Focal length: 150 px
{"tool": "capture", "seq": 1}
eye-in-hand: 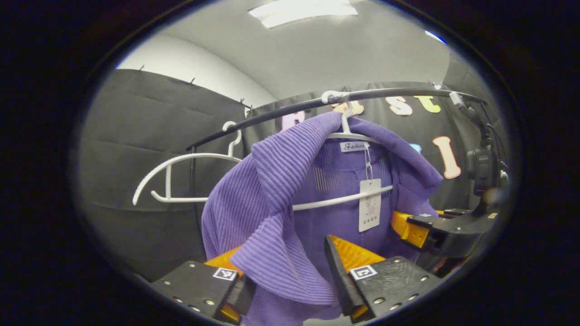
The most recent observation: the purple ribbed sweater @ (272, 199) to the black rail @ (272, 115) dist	24.7 cm
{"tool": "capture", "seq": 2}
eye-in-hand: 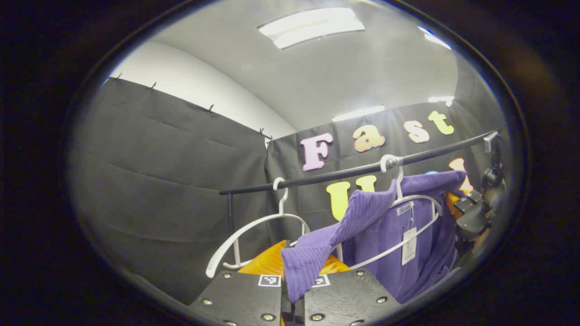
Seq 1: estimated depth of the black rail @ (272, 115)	28.5 cm
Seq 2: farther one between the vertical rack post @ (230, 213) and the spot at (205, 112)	The spot at (205, 112)
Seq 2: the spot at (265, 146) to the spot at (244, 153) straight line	31.3 cm
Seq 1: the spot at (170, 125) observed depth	71.1 cm
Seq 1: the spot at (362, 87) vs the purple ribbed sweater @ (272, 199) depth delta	82.8 cm
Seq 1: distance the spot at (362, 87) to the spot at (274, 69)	166.9 cm
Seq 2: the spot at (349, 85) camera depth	185.3 cm
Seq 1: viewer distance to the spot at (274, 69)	188.8 cm
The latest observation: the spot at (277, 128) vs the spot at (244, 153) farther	The spot at (277, 128)
